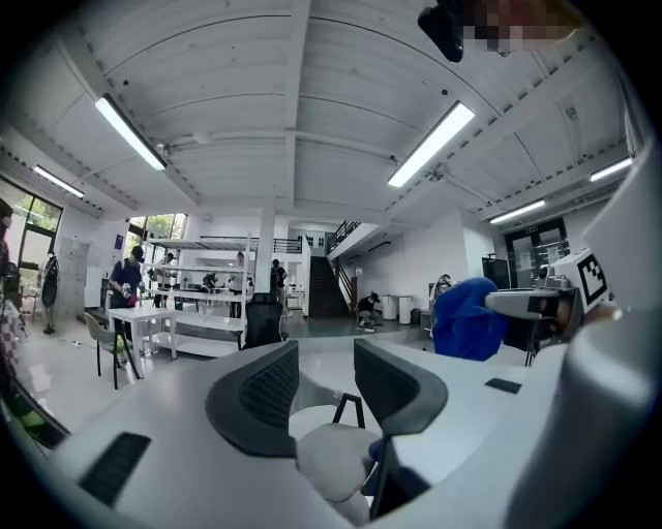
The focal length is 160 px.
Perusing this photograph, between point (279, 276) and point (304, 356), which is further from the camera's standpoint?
point (279, 276)

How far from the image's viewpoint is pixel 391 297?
4.107 metres

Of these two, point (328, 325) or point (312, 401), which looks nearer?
point (312, 401)

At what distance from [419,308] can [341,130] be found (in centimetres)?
393.5

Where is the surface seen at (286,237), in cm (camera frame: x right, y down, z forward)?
(-240.8, -156.0, 862.1)

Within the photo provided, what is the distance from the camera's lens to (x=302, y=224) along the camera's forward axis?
8729 millimetres

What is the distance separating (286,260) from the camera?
8.007 metres

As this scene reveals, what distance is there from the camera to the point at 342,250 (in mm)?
5852

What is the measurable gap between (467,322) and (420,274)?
4.056 meters

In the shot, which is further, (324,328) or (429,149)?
(324,328)

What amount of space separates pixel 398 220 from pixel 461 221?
1346mm

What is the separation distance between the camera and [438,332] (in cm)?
19.7

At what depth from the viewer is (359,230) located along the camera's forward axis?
177.21 inches

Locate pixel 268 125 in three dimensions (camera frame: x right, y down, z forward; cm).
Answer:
(-65.0, -151.4, 129.6)

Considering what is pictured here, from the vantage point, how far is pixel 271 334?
76.66 inches

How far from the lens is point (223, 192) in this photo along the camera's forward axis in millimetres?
2458

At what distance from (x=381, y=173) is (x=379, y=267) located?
3.898m
